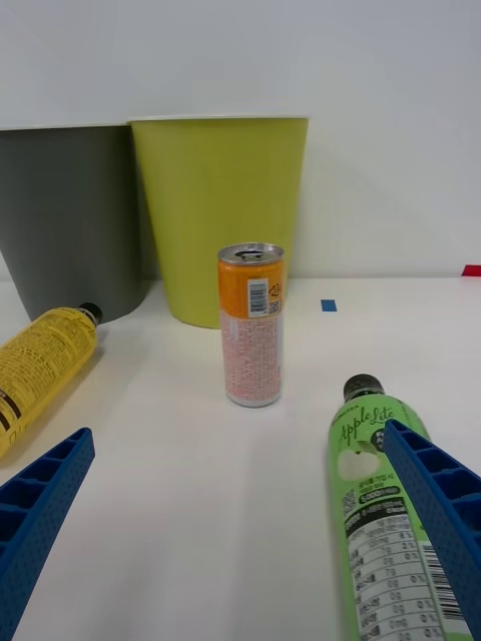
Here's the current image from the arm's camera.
open gripper how much for the orange can (cm)? Round it. Tell me briefly.
Width-wise, the orange can comes in at 5 cm.
how far away is the green bottle at (376, 501) from the orange can at (252, 327)
Use cm. Round it. Use a full sentence.
The straight-line distance between the orange can and the green bottle is 15 cm.
Looking at this photo, is the green bottle or the orange can farther from where the picture was taken? Use a full sentence.
Of the green bottle and the orange can, the more remote from the camera is the orange can.
Need the orange can's length. Use cm. Round it. Use a full sentence.
The object referred to as the orange can is roughly 14 cm long.
